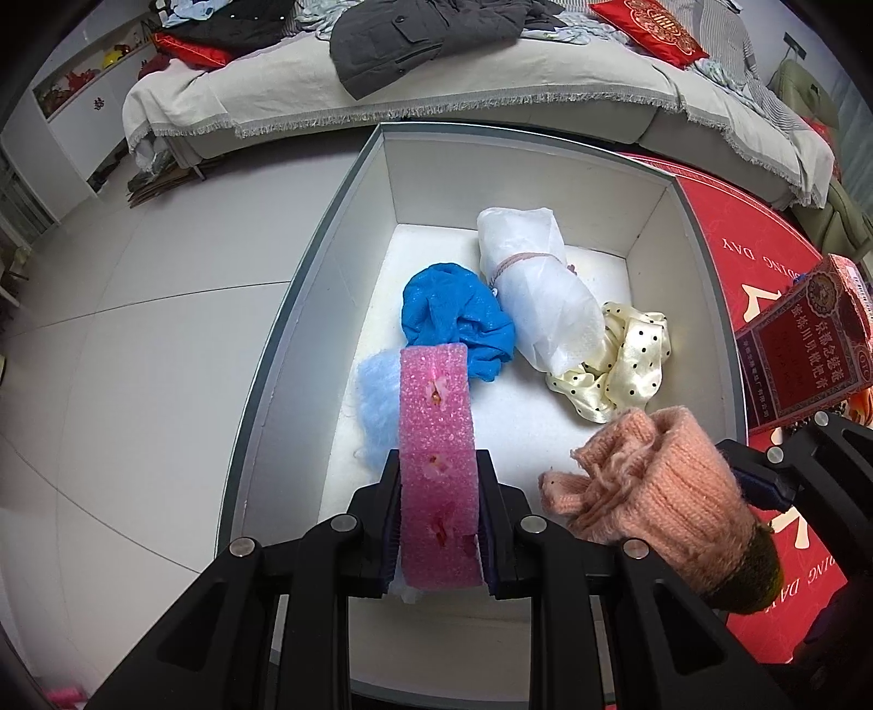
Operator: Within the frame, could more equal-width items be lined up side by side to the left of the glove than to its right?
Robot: yes
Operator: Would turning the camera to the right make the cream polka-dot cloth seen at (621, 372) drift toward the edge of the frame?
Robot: no
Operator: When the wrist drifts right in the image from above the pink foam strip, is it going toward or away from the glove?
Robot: toward
